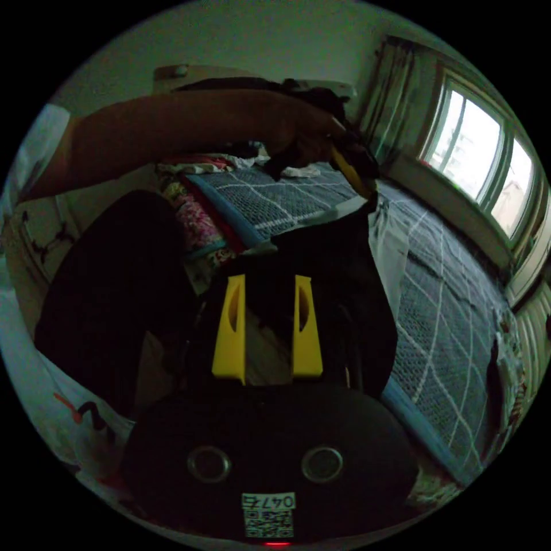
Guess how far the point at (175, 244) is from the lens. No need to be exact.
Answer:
roughly 29 centimeters
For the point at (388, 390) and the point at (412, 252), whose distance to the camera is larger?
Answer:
the point at (412, 252)
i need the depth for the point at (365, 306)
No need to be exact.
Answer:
roughly 25 centimeters
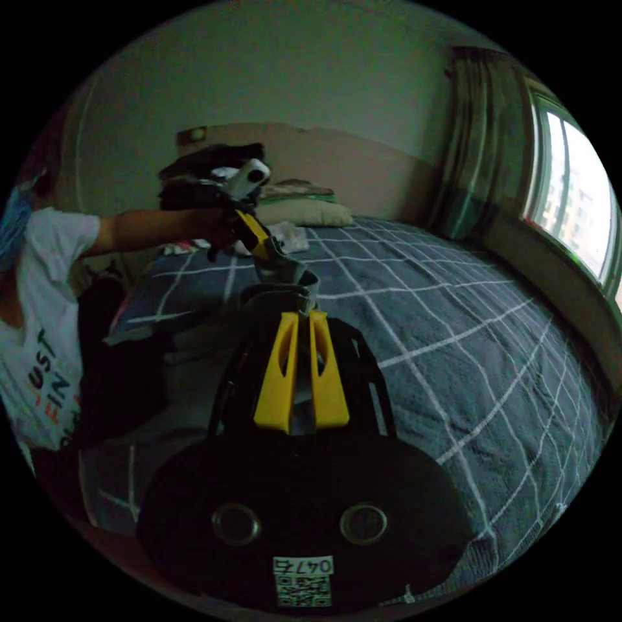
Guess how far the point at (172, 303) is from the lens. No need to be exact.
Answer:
roughly 42 centimeters
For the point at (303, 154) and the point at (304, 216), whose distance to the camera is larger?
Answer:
the point at (303, 154)
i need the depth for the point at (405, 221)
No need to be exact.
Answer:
roughly 157 centimeters
